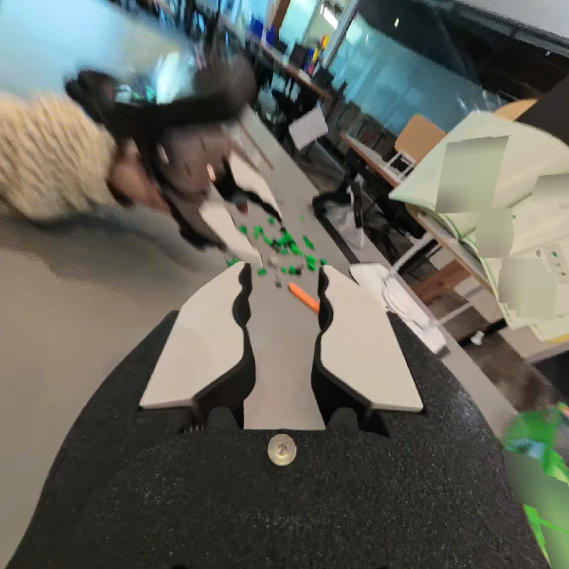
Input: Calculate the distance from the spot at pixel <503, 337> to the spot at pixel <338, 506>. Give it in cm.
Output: 411
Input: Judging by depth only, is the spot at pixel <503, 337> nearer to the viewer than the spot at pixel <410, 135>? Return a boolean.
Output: false
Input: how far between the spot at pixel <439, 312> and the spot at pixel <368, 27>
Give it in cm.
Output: 503
